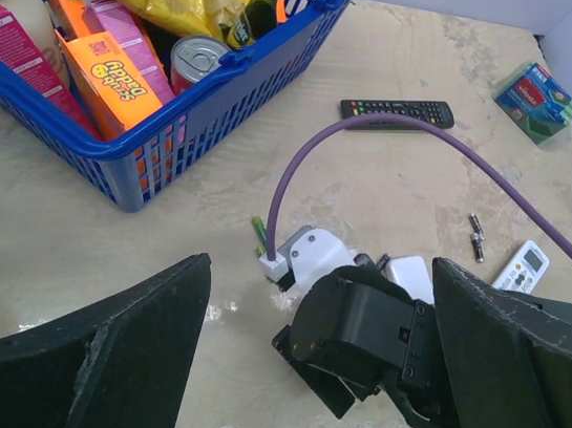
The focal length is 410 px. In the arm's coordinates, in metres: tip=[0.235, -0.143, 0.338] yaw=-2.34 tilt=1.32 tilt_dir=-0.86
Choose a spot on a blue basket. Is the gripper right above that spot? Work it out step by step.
Blue basket: pixel (131, 167)
Spot straight below the gripper: (224, 355)
Gap right in the image ≈ -0.103 m
Gap up in the image ≈ 0.125 m
Image right, in the arm's axes = (cos(yaw), sin(yaw)) = (cos(-2.34), sin(-2.34)) = (-0.696, -0.718)
Image up, in the arm's axes = (-sin(yaw), cos(yaw)) = (0.718, -0.696)
Move = gap right × image right + gap up × image up = -0.103 × (-0.696, -0.718) + 0.125 × (0.718, -0.696) = (0.161, -0.013) m
Target = tip + move = (0.235, -0.143) + (0.161, -0.013) = (0.396, -0.156) m
Distance to move = √(0.161² + (-0.013)²) = 0.162 m
Lined up (within 0.02 m)? 0.162 ≥ 0.02, so no
